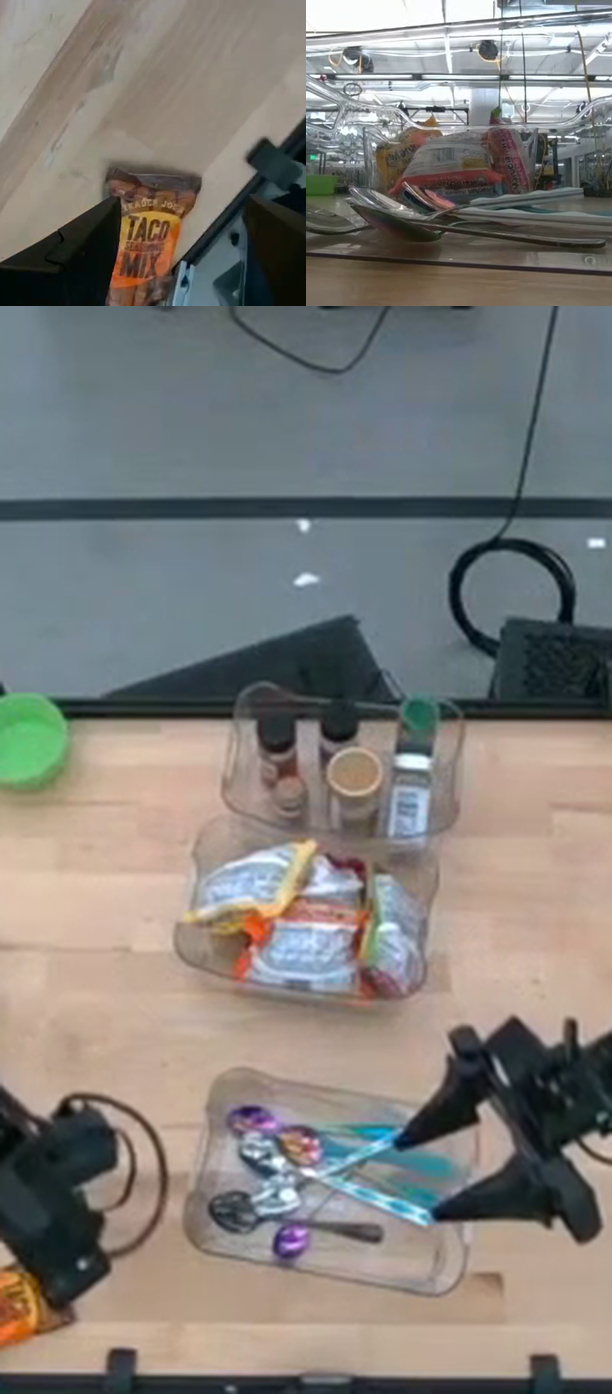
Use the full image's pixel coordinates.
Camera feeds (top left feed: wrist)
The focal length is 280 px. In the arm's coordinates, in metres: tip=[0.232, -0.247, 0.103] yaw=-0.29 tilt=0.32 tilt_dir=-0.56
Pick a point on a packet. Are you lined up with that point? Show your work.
Packet: pixel (150, 238)
Going straight down, the gripper lands at: (124, 123)
Gap right in the picture ~ 0.012 m
Gap up in the picture ~ -0.093 m
Picture right, in the arm's axes = (cos(yaw), sin(yaw)) = (cos(-0.29), sin(-0.29)) = (0.958, -0.286)
Picture up, in the arm's axes = (-sin(yaw), cos(yaw)) = (0.286, 0.958)
Move = gap right * picture right + gap up * picture up = 0.012 * (0.958, -0.286) + (-0.093) * (0.286, 0.958) = (-0.015, -0.093) m
New position = tip + move = (0.232, -0.247) + (-0.015, -0.093) = (0.217, -0.340) m
Distance to move = sqrt((-0.015)**2 + (-0.093)**2) = 0.094 m
Lined up (within 0.02 m)? 0.094 >= 0.02, so no
